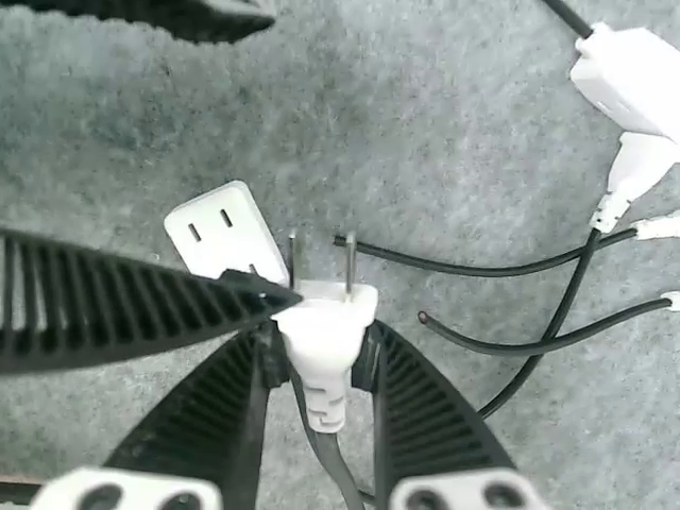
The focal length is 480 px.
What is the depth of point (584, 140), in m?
0.19
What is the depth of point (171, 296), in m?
0.09
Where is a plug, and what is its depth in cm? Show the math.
Pixel: (324, 326)
Opposite edges: (278, 321), (363, 339)
Size in pixels = √((363 − 278)² + (339 − 321)²) = 87 px
True size ≈ 2.0 cm
Distance = focal length × true size / size in pixels = 480 × 2.0 / 87 = 11.0 cm
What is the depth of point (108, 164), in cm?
17.4
